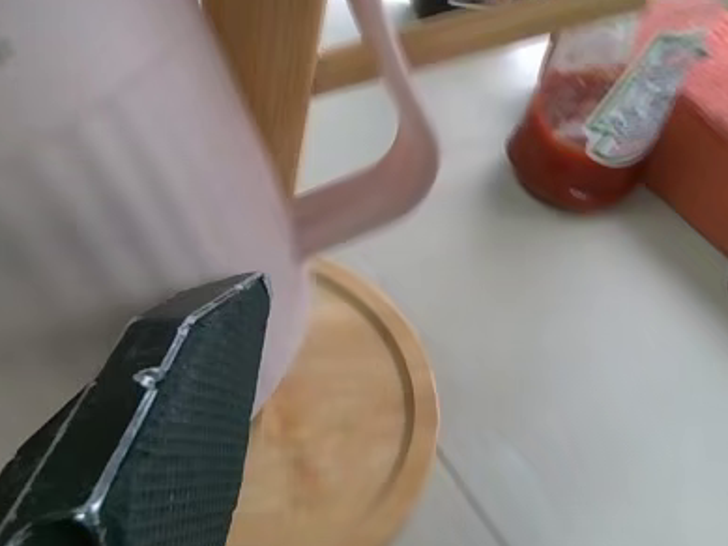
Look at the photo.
Comparing pixel (509, 144) and pixel (654, 344), the smaller distance from the camera belongs to pixel (654, 344).
Going straight from pixel (87, 431) to pixel (57, 311) covers 3.4 cm.
Seen from the camera, pixel (292, 23) lies further off than pixel (87, 431) by about 6.5 cm.
From where the picture was taken, pixel (283, 240) is about 13.5 cm away.
From the camera's viewpoint, the closer of pixel (57, 311) and pixel (300, 17) is pixel (57, 311).
The straight-line distance between pixel (509, 144) and pixel (292, 23) is 24.8 cm.
